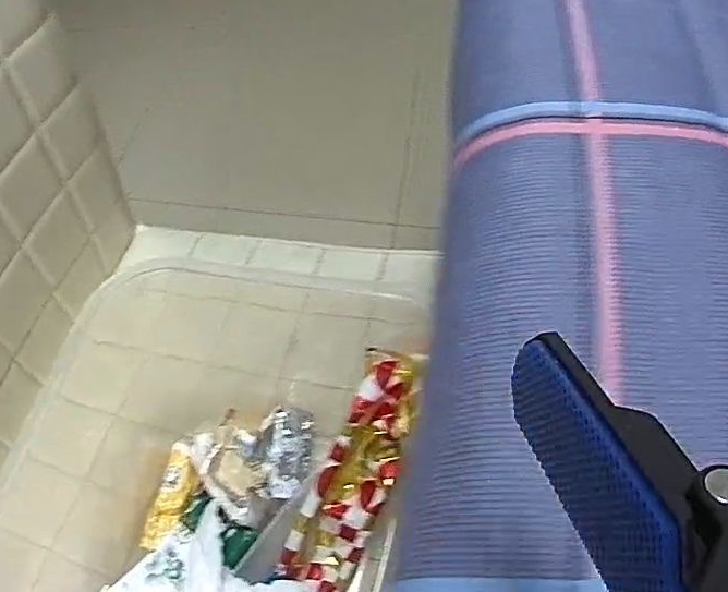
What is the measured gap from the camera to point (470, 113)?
0.886 feet

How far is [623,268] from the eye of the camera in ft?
0.67

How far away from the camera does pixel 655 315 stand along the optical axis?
0.640 feet

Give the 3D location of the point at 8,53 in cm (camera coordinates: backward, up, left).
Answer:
(-38.2, 15.7, 23.6)

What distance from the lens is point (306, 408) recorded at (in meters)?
0.50

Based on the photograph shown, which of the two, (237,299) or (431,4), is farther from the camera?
(431,4)

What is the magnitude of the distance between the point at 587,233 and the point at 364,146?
114.8cm

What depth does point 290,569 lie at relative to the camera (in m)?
0.40

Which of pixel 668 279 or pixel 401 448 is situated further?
pixel 401 448

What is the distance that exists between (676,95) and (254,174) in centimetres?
111.4

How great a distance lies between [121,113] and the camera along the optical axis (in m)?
1.41

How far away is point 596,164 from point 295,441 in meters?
0.31

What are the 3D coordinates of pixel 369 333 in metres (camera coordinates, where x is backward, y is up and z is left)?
(-0.547, -0.030, -0.005)

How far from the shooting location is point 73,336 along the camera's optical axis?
54.4cm

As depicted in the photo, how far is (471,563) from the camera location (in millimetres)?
162

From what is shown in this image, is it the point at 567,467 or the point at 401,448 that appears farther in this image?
the point at 401,448

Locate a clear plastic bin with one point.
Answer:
[45, 554]

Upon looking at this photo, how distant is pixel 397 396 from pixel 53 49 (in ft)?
1.11
